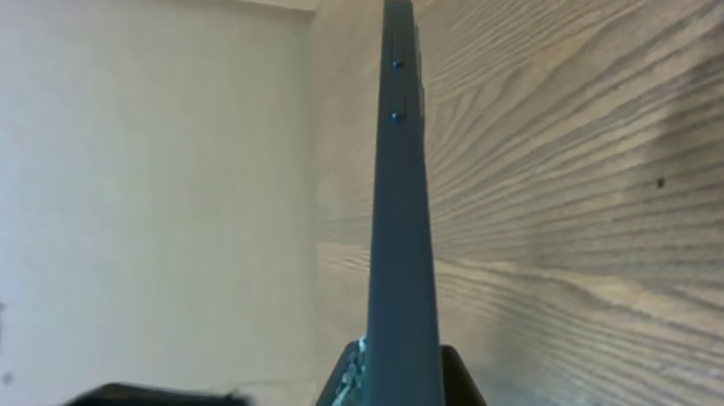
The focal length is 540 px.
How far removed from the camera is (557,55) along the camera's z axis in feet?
0.91

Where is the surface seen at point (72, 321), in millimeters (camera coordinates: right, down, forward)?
(-419, 172, 846)

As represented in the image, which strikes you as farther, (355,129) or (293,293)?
(293,293)

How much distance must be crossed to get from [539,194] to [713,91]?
0.12 metres

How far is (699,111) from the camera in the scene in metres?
0.19

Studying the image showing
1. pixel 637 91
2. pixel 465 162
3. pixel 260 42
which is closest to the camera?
pixel 637 91

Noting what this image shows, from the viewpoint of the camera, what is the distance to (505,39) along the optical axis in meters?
0.33

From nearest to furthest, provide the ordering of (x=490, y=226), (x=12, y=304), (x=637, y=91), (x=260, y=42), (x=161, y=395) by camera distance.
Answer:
(x=637, y=91) < (x=161, y=395) < (x=490, y=226) < (x=12, y=304) < (x=260, y=42)

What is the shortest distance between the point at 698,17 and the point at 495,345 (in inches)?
9.17

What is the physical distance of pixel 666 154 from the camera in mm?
210

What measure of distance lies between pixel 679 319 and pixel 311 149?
2.482 feet

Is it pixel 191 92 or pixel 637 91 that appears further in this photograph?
pixel 191 92

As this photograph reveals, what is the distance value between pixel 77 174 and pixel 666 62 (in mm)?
853

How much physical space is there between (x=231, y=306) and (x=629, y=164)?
2.519 ft

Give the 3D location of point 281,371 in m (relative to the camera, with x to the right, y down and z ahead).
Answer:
(-0.128, 0.275, 0.919)

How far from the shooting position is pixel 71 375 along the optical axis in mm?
842

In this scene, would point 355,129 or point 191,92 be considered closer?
point 355,129

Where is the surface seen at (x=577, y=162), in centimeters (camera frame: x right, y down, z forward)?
(11.0, -2.0, 26.6)

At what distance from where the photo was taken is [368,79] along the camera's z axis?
607 mm

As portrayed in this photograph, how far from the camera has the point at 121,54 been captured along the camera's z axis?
2.905 ft

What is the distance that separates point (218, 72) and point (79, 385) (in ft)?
1.69

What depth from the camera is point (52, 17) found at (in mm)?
866

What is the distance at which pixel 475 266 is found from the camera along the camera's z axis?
375mm
